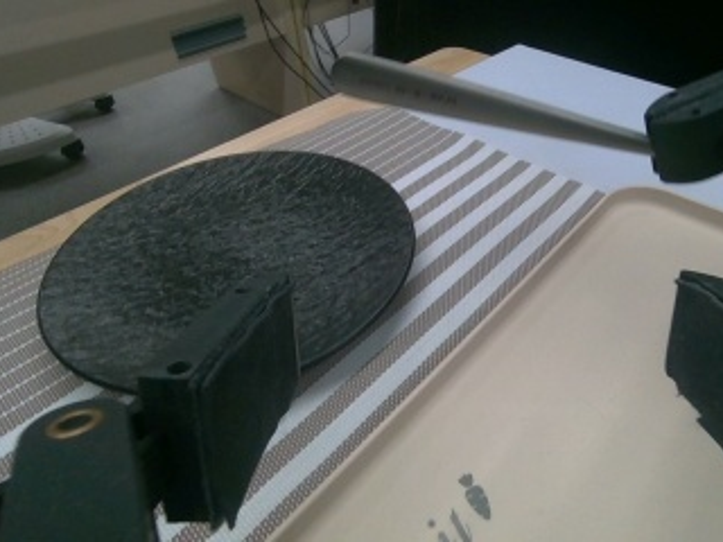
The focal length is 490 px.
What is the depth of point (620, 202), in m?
0.346
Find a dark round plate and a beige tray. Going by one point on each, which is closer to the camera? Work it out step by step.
Dark round plate: at (260, 213), depth ~ 33.1 cm
Beige tray: at (550, 412), depth ~ 23.1 cm
Depths: 23.1 < 33.1
Closer to the camera: beige tray
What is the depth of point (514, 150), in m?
0.410
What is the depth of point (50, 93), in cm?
112.4
